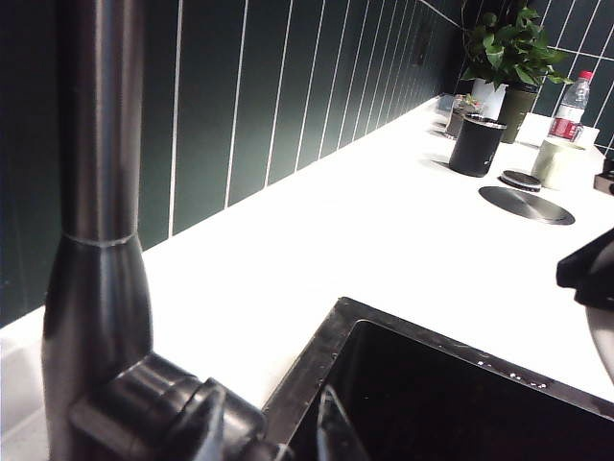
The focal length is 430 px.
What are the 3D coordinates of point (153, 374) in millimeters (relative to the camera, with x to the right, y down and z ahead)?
(-63, 56, 172)

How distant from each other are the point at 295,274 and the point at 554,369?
0.25 meters

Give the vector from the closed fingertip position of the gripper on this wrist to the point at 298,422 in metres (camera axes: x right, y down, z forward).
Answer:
(-0.001, 0.080, 0.175)

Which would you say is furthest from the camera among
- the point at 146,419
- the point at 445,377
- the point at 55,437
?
the point at 445,377

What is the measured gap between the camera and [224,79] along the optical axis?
0.33m

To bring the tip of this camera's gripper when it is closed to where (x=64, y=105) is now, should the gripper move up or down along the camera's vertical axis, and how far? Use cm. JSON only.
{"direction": "up", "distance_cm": 7.5}

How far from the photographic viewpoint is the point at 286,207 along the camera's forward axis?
1.701ft

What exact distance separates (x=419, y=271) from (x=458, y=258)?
0.08 metres

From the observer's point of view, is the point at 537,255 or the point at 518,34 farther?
the point at 518,34

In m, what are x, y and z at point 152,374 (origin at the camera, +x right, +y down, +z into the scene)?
(-0.064, 0.056, 0.172)

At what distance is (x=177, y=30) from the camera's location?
26.7 centimetres

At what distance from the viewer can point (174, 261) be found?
1.088ft

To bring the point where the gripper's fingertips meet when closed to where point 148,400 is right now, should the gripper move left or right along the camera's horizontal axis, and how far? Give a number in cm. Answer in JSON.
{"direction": "left", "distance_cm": 5.2}

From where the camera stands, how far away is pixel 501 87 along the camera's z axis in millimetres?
1449

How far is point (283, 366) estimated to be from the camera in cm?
31.8

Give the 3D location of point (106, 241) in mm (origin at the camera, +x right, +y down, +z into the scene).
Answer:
(-72, 3, 150)

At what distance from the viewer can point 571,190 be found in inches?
37.26

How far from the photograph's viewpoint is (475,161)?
887mm

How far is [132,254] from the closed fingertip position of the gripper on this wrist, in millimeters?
92

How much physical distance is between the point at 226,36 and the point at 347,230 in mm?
297

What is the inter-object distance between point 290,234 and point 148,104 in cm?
27.2

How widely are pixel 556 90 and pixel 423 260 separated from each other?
4.653 feet

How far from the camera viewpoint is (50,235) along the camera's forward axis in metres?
0.23

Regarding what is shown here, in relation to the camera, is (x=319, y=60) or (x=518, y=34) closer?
(x=319, y=60)

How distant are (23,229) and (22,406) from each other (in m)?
0.10

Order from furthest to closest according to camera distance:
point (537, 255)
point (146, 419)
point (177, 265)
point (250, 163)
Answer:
point (537, 255)
point (250, 163)
point (177, 265)
point (146, 419)

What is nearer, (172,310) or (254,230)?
(172,310)
